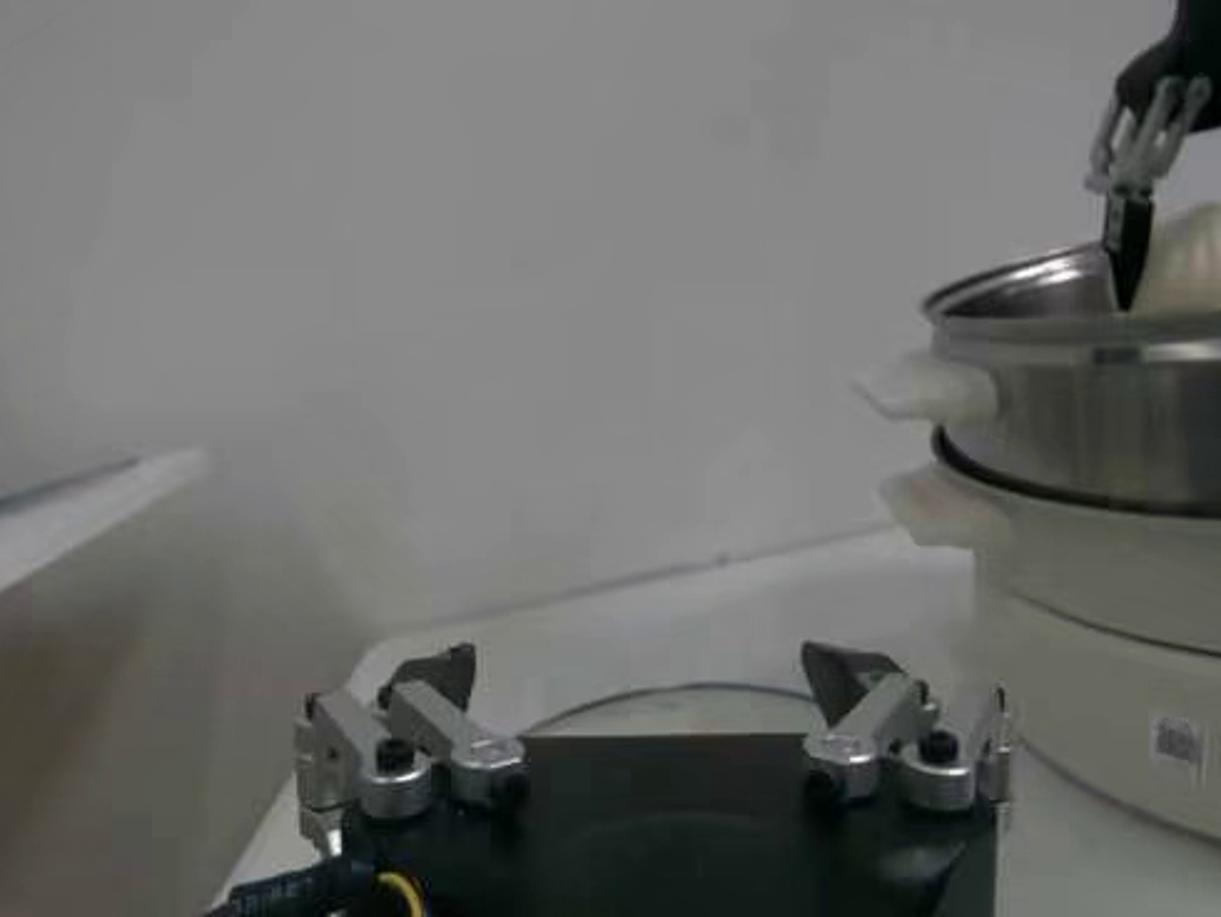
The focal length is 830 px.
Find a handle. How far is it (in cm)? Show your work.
Pixel: (935, 389)
Opposite edges: (855, 387), (995, 387)
Apparent size = 995 - 855 = 140 px
True size ~ 6.4 cm
Distance from the camera = focal length * true size / apparent size = 830 * 6.4 / 140 = 37.9 cm
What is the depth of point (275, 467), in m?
0.724
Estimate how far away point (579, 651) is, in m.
0.636
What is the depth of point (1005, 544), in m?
0.348
